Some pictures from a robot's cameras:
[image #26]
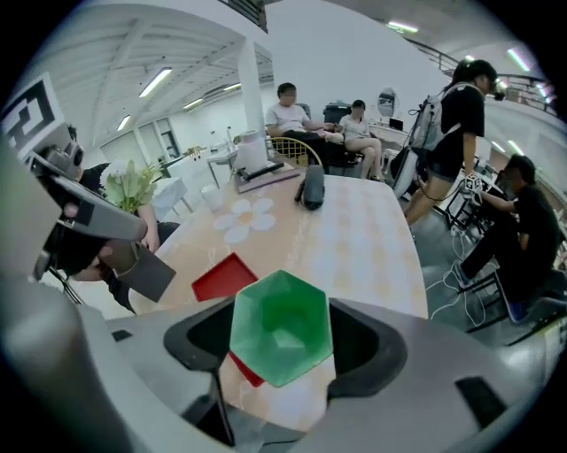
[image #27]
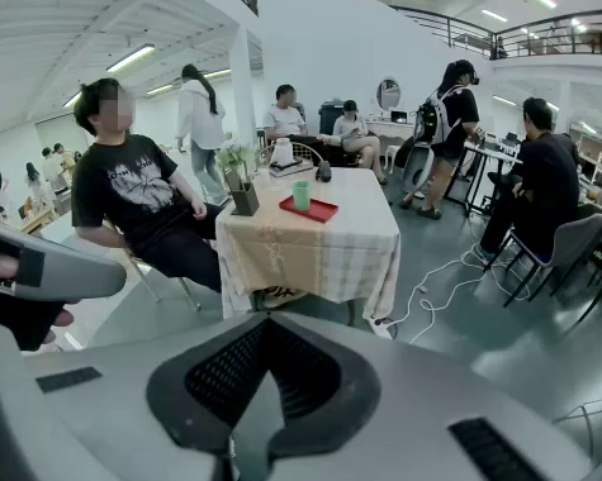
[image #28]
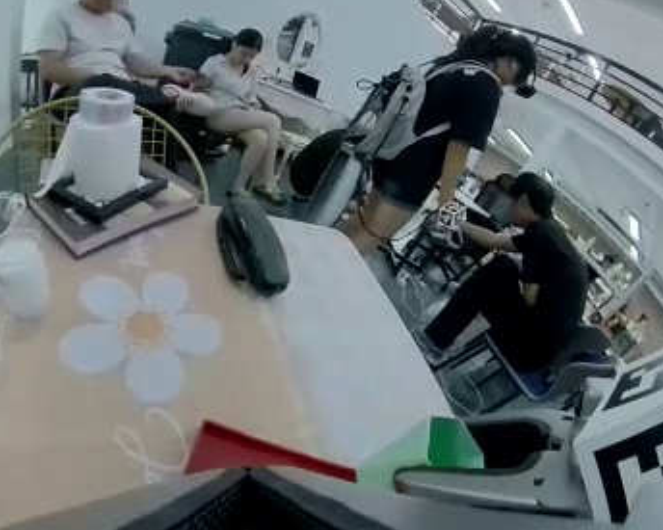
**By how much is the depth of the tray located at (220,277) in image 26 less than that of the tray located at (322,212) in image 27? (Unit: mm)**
404 mm

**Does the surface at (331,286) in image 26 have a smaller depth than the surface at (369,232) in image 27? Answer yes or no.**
Yes

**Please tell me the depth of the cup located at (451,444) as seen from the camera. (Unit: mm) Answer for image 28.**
~192 mm

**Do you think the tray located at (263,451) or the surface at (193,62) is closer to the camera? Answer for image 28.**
The tray located at (263,451)

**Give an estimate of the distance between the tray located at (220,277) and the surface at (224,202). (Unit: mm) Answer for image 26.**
~258 mm

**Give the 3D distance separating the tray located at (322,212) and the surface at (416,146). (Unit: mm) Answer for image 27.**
~1481 mm

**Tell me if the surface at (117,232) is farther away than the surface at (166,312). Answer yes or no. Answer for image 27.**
No

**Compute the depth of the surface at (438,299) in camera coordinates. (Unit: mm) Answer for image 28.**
~2214 mm

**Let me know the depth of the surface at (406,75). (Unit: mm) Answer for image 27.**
~2281 mm

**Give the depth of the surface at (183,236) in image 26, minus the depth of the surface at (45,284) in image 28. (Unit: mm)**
123 mm

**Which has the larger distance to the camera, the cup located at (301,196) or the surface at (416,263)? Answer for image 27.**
The surface at (416,263)

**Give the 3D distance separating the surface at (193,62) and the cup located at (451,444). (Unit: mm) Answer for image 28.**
~2308 mm

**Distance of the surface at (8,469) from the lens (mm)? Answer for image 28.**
~90 mm

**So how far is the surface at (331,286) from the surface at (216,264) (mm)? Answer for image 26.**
~203 mm

